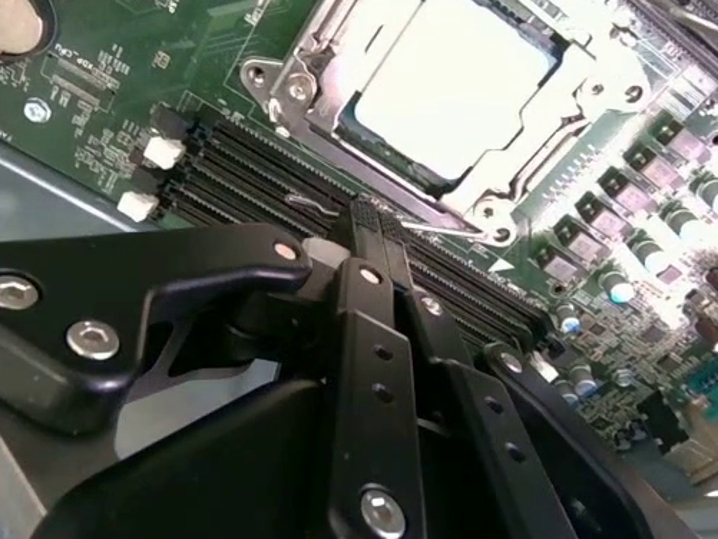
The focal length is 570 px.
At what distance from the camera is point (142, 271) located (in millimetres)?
86

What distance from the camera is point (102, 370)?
67 mm

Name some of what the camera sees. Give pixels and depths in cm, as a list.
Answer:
- motherboard socket (338,43): 15.5 cm
- cpu (452,70): 15.7 cm

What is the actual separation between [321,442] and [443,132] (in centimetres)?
11.6

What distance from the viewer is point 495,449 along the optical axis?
0.270 feet

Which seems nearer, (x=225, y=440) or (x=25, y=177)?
(x=225, y=440)

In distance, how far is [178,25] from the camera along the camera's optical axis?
0.16 m

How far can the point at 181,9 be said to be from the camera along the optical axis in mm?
155

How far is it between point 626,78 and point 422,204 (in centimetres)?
6.8

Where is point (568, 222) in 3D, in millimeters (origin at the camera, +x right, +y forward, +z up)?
(69, 192, 15)

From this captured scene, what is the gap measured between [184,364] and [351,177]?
9.6 cm

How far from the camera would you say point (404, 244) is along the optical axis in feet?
0.49

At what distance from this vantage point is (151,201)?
169mm

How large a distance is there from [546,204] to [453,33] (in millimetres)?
65

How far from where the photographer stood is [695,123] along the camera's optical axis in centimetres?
17.5

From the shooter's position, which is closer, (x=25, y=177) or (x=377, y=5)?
(x=377, y=5)

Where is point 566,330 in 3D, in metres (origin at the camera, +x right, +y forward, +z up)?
(0.073, 0.204, -0.021)

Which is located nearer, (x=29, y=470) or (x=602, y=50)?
(x=29, y=470)
